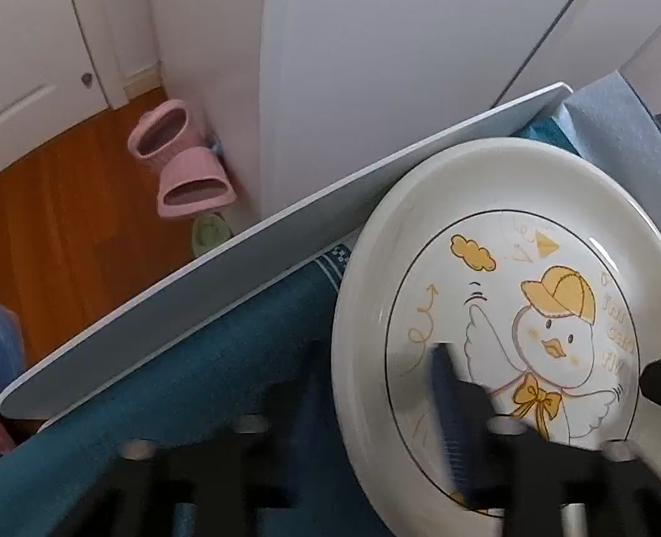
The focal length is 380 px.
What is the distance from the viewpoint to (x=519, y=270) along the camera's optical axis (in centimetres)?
15.5

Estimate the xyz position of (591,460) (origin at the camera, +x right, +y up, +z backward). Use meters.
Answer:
(0.054, -0.041, -0.059)

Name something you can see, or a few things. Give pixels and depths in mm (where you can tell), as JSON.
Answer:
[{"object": "teal tablecloth", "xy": [180, 385]}, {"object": "white plate", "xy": [510, 273], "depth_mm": 154}]

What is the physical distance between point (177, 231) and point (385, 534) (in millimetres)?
983

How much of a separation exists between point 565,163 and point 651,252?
6.6 centimetres

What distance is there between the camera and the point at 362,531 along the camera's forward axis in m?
0.124

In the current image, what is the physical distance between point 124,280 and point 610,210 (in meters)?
1.019

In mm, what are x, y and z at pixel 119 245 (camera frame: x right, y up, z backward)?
(-581, 64, -938)

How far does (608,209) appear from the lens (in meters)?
0.146

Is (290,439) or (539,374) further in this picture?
(539,374)

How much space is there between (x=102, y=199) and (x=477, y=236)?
1126 mm

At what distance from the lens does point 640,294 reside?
144mm

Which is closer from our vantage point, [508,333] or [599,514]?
[599,514]

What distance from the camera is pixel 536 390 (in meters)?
0.143

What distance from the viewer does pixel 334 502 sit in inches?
4.99

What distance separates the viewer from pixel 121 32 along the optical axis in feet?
2.305

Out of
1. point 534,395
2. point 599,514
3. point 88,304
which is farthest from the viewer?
point 88,304

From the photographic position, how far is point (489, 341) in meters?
0.148
